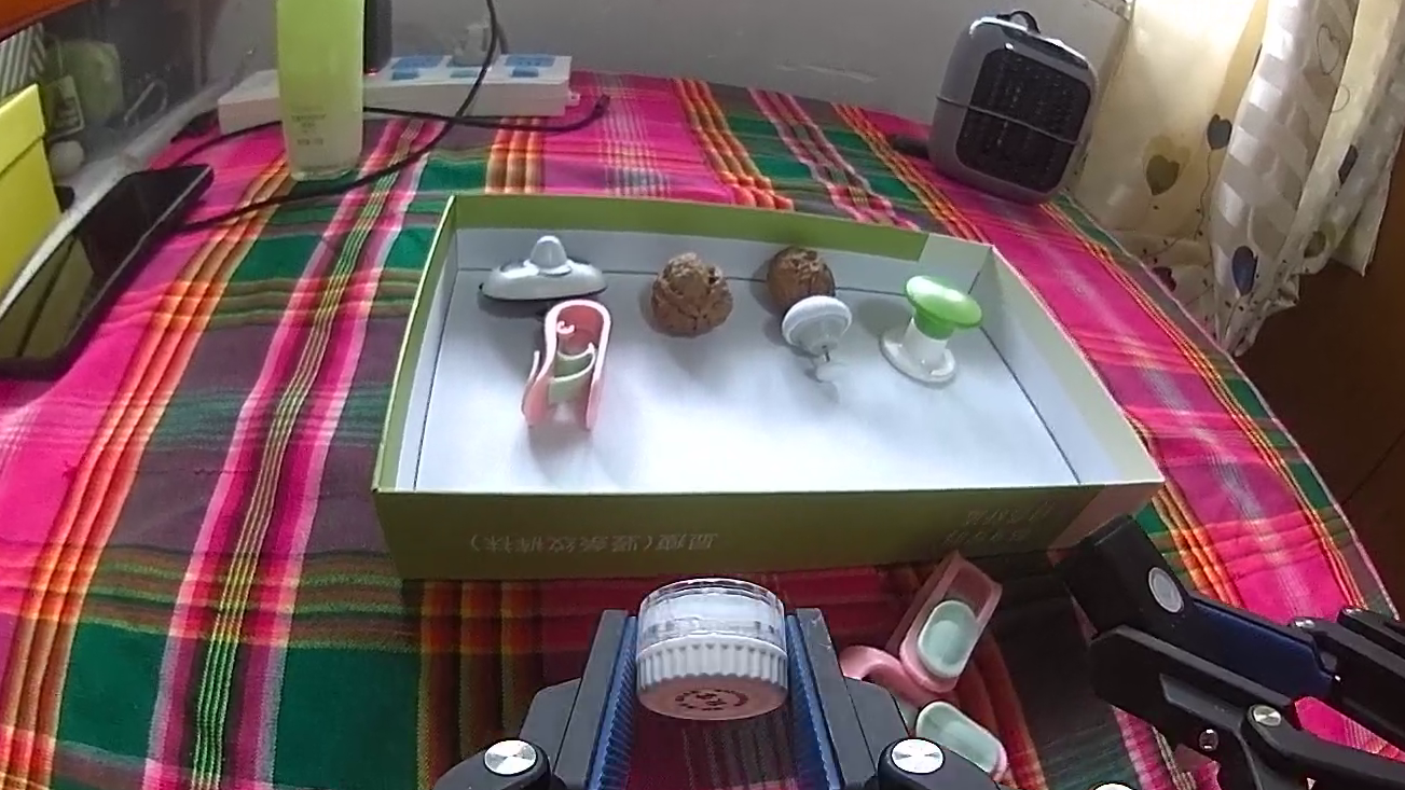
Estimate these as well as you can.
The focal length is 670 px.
**Question:** Out of the small white jar and the plaid cloth, which is closer in?
**Answer:** Of the small white jar and the plaid cloth, the one in front from the camera's view is the small white jar.

**Question:** The small white jar — how wide is it in reality?
**Answer:** The span of the small white jar from edge to edge is 2.5 centimeters.

**Question:** Find the depth of the green-walled open box.
**Answer:** The image puts the green-walled open box at a depth of 16.4 centimeters.

